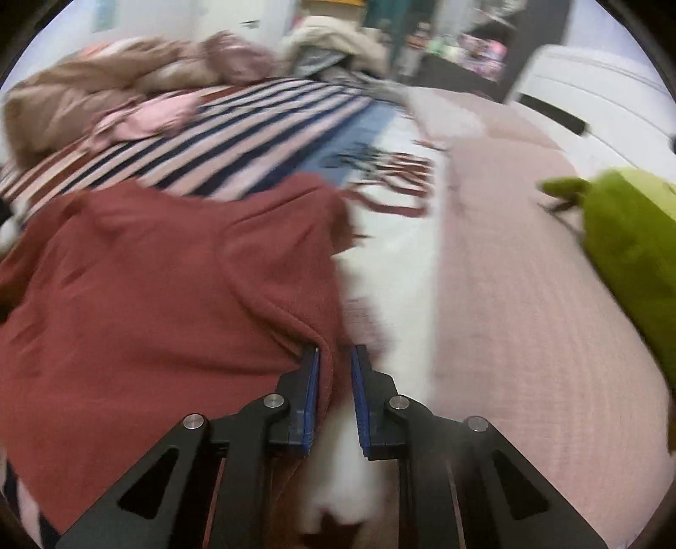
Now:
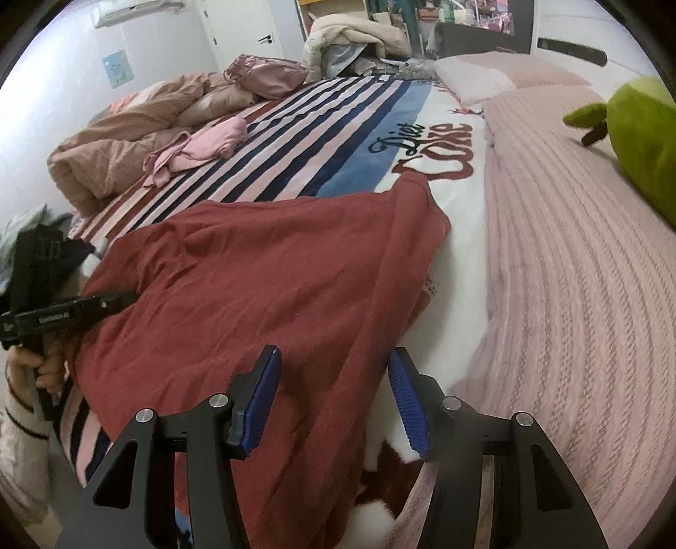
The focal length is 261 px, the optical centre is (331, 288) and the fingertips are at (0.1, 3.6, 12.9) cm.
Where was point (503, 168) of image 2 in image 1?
[466, 217]
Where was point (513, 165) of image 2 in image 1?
[476, 217]
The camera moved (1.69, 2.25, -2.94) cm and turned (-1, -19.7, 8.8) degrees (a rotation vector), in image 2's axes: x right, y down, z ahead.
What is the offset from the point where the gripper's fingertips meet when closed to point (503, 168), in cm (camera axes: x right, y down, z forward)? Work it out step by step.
Same point in image 1: (466, 217)
Lens distortion: too large to triangulate
Depth by eye: about 20.1 cm
Right of the camera: about 17.5 cm
Down from the camera: about -12.2 cm
Offset = (right, down, depth) - fingertips = (17.5, -12.2, 20.1) - (0.1, 3.6, 12.9) = (17.4, -15.8, 7.2) cm
Between the fingers? no
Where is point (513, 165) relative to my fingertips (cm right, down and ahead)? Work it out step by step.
Same point in image 1: (476, 217)
Lens distortion: too large to triangulate
Depth by eye: about 18.4 cm
Right of the camera: about 17.6 cm
Down from the camera: about -11.8 cm
Offset = (right, down, depth) - fingertips = (17.6, -11.8, 18.4) - (0.1, 3.6, 12.9) = (17.5, -15.4, 5.5) cm
Between the fingers? no
